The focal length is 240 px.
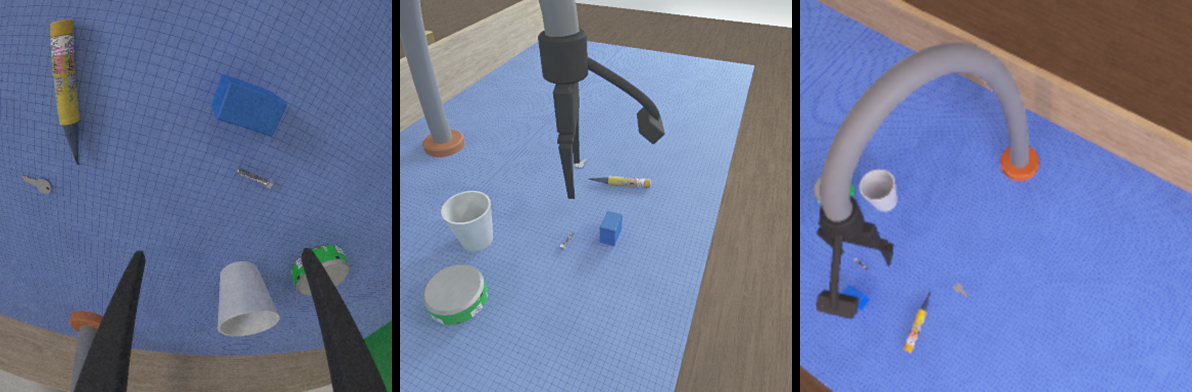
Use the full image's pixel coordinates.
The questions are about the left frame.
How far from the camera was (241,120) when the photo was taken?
152 mm

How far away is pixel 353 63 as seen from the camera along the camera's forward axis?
0.156 meters

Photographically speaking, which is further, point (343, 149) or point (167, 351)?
point (167, 351)

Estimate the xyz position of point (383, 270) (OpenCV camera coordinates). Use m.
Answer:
(0.367, 0.140, 0.354)

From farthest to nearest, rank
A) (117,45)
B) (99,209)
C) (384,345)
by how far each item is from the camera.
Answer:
(384,345), (99,209), (117,45)

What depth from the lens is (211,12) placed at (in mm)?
140

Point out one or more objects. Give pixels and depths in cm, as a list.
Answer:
- can [330, 264]: 26.4 cm
- marker [65, 80]: 14.9 cm
- key [39, 183]: 21.5 cm
- block [247, 105]: 14.6 cm
- bolt [255, 177]: 21.8 cm
- cup [244, 299]: 24.8 cm

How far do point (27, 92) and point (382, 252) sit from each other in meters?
0.528

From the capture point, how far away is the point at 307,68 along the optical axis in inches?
6.43

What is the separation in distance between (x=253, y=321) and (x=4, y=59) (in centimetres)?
40.6

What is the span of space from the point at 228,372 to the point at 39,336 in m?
0.505

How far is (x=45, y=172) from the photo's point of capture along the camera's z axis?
0.212 m

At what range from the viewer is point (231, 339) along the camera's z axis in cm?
48.4

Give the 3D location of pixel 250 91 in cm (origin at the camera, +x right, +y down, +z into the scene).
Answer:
(3.4, -6.7, 14.1)

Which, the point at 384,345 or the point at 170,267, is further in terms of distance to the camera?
the point at 384,345

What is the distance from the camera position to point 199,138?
202 millimetres

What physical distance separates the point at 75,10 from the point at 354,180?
314mm

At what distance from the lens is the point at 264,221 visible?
0.857 ft
